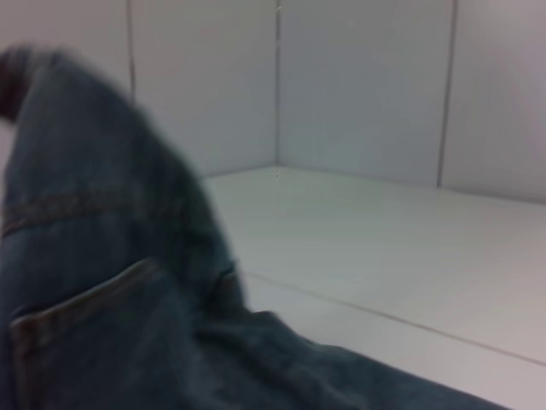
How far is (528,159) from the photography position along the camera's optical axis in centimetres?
88.1

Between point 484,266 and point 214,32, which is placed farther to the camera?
point 214,32

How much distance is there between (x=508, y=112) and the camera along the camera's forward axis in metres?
0.883

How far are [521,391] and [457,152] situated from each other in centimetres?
67.5

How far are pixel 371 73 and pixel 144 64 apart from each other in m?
0.430

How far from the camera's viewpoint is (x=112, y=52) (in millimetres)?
844

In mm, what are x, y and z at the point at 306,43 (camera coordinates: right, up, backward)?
(59, 343, -1089)

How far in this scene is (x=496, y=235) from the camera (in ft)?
2.306

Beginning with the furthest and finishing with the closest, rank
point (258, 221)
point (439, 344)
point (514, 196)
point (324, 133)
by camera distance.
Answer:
point (324, 133) → point (514, 196) → point (258, 221) → point (439, 344)

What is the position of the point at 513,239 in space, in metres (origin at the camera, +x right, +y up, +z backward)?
(0.308, -0.044, -0.686)

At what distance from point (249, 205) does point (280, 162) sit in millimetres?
366

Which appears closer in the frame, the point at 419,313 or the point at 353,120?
the point at 419,313

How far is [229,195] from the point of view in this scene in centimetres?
91.9

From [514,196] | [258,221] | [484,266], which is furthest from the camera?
[514,196]

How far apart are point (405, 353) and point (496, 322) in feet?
0.350

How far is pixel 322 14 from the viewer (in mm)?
1053

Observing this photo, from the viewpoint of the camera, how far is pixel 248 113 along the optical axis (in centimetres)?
110.5

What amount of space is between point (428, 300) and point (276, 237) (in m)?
0.246

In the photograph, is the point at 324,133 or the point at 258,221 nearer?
the point at 258,221

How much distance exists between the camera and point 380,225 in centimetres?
74.1

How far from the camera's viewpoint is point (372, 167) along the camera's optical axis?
1055 mm

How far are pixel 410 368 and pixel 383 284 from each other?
0.538ft

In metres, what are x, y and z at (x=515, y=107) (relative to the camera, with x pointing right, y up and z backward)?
(0.397, 0.166, -0.875)
